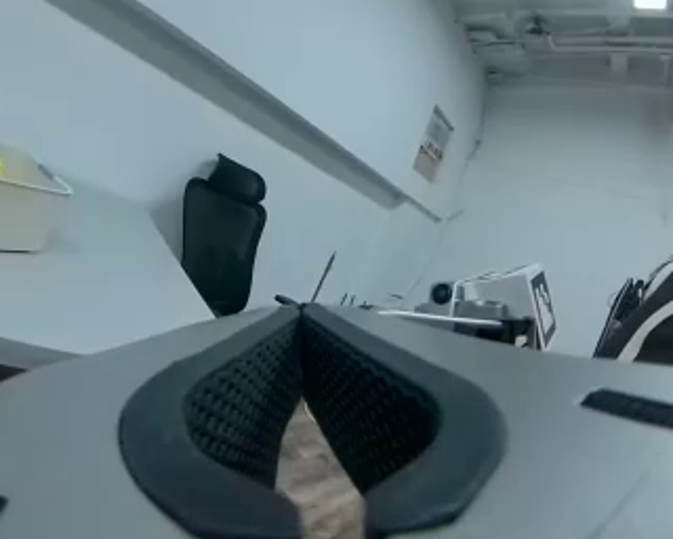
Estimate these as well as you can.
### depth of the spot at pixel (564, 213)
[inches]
approximately 90 inches

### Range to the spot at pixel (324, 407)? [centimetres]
approximately 11 centimetres

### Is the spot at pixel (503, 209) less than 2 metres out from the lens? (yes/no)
no

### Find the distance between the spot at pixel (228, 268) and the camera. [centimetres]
approximately 142 centimetres

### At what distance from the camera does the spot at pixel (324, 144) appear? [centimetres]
approximately 171 centimetres

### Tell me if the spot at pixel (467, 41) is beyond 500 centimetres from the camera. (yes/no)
no

